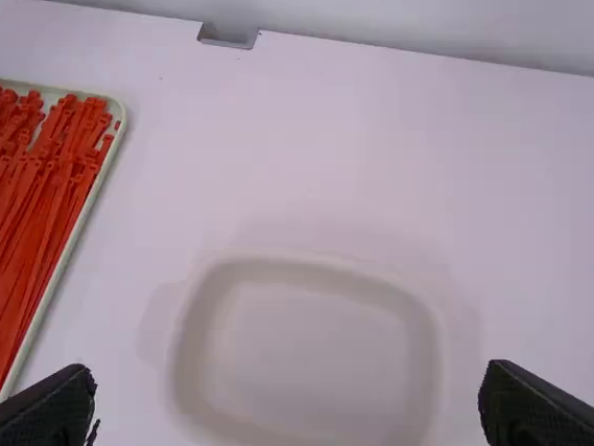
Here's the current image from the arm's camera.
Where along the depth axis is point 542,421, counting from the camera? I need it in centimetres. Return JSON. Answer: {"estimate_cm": 7.3}
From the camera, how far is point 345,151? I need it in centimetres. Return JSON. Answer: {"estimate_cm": 39.3}
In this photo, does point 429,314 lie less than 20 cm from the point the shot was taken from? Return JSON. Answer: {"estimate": false}
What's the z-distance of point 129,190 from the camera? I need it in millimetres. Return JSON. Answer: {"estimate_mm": 378}
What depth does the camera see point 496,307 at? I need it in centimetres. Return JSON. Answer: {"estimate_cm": 33.0}
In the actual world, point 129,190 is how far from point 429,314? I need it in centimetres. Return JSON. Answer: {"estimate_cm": 28.1}
